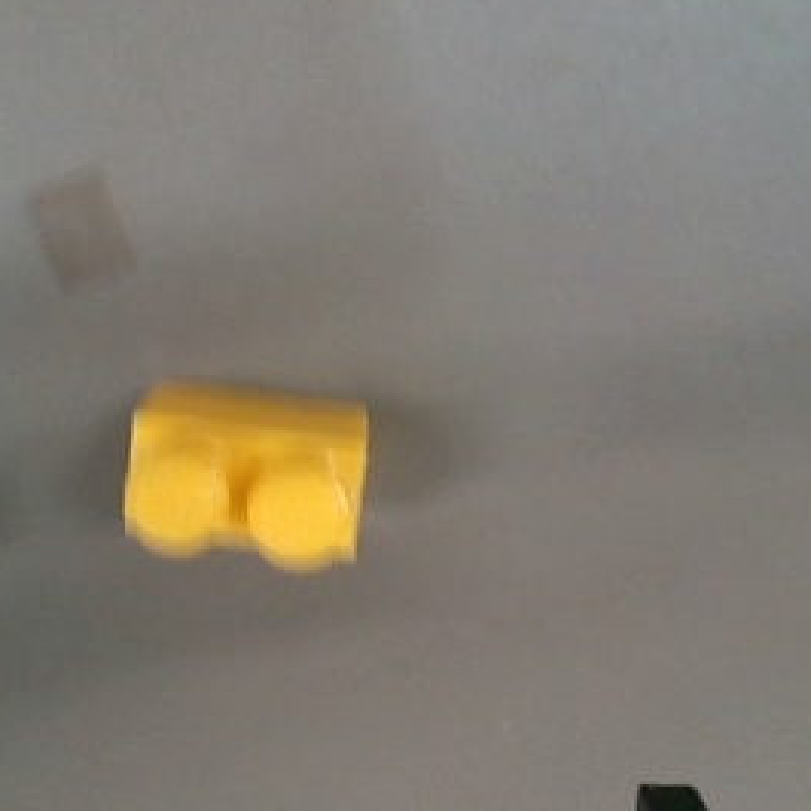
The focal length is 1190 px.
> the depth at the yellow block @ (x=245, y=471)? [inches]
~12.4 in
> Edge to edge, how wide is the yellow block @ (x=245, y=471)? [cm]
~6.1 cm
